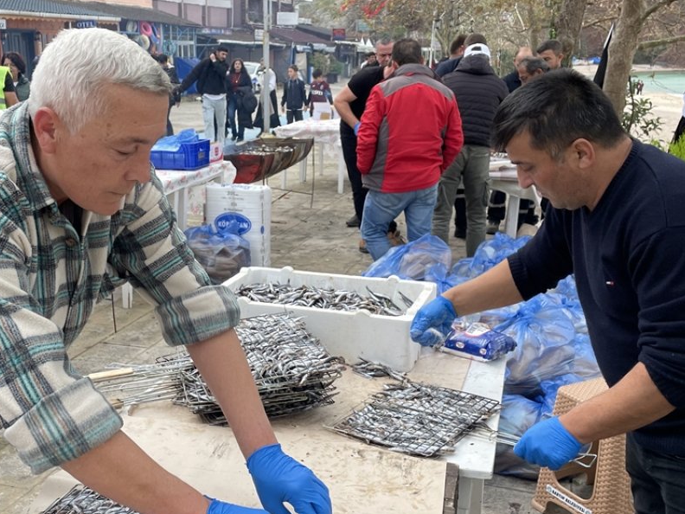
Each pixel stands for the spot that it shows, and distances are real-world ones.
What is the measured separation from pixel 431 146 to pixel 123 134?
4368mm

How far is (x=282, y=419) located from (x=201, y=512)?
2.69 feet

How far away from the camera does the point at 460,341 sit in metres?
2.68

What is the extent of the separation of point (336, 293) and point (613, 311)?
115 centimetres

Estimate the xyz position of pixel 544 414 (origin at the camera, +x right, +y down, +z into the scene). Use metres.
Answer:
(0.84, 0.66, 3.42)

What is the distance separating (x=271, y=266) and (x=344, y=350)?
163 inches

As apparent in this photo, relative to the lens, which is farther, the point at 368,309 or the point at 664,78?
the point at 664,78

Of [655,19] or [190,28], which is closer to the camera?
[655,19]

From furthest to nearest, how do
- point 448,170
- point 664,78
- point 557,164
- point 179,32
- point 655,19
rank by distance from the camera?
1. point 664,78
2. point 179,32
3. point 655,19
4. point 448,170
5. point 557,164

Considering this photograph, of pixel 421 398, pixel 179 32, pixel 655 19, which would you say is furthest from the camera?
pixel 179 32

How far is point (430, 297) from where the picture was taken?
9.21 feet

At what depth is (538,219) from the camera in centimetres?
820

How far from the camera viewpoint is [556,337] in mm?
3771

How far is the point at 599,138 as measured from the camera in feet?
5.97

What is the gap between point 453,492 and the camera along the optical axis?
1938 mm

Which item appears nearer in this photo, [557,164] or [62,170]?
[62,170]

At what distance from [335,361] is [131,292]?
3.71m

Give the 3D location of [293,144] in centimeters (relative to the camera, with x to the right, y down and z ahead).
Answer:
(-58, -132, 925)

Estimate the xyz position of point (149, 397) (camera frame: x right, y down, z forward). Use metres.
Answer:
(-0.56, 0.41, 2.25)

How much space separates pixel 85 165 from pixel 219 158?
5.56 meters

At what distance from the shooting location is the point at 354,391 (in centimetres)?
237

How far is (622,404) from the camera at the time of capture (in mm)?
1789

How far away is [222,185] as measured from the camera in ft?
20.3
